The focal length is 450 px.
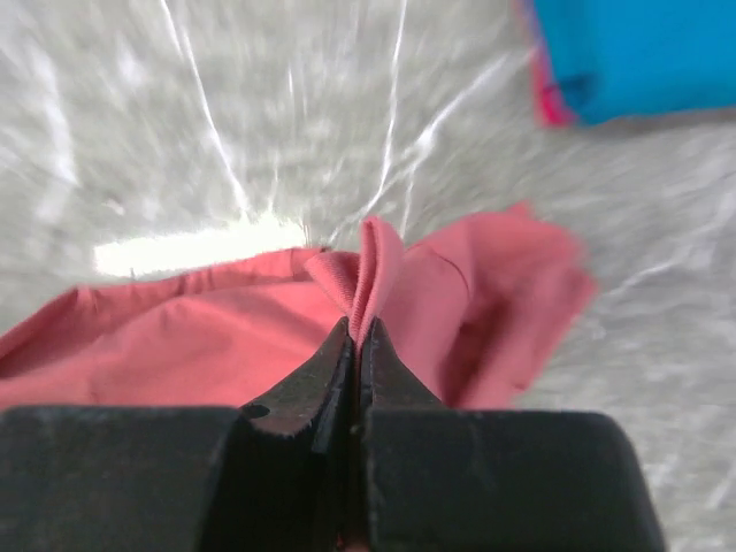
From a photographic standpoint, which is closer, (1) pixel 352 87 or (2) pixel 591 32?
(2) pixel 591 32

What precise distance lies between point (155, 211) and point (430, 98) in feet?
0.705

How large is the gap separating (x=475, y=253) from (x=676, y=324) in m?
0.166

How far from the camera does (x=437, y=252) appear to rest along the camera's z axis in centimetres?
28.1

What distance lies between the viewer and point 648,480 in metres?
0.330

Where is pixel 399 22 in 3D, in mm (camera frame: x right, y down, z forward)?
(16, -179, 320)

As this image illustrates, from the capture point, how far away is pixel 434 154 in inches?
12.72

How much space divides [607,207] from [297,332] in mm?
235

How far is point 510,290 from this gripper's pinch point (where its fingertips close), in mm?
171

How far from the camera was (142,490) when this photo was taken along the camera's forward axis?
0.030 m

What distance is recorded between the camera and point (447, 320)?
27.4 cm

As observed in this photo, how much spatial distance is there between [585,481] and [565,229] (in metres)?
0.320

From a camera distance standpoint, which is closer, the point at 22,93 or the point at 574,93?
the point at 574,93

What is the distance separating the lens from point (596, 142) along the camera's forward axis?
1.053ft

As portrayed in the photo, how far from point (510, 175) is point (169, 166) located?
9.68 inches

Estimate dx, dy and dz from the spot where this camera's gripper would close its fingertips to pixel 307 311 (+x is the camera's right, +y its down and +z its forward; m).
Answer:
(-0.039, 0.006, 0.142)

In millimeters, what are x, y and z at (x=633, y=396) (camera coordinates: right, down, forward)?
(187, 90, 328)

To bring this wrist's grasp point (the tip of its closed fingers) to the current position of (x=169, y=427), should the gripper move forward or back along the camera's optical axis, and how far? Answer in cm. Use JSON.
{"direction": "back", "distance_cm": 11.6}

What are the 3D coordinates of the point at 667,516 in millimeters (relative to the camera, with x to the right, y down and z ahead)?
(215, 180, 331)

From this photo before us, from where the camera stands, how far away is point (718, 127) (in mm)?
319

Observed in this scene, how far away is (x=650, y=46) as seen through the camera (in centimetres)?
25.7

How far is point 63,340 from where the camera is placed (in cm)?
31.2

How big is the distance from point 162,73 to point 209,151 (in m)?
0.066

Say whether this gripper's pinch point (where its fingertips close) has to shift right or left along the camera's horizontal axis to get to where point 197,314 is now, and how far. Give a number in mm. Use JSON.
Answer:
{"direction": "left", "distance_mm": 115}

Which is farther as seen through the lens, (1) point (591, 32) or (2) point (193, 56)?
(2) point (193, 56)
